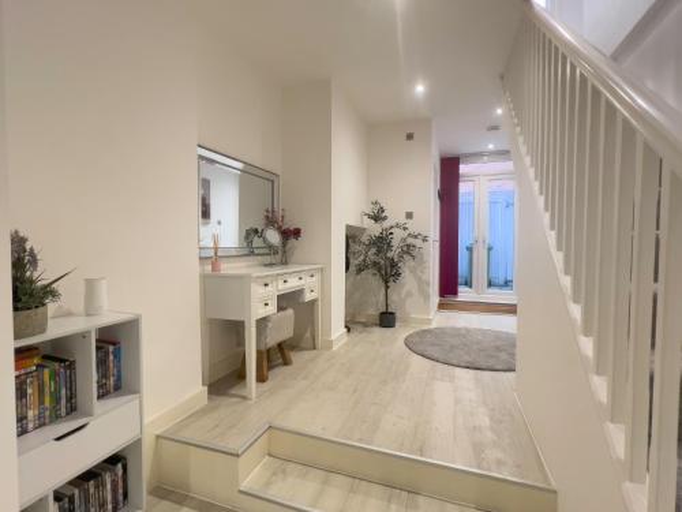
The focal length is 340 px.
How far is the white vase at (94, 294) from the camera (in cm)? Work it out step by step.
Edge pixels: (96, 277), (95, 315)
Real size ≈ 15.2 cm
Size in the image = √((96 − 95)² + (315 − 277)²) = 38 px
Distance from the camera = focal length × real size / size in the image = 340 × 15.2 / 38 = 136.0 cm
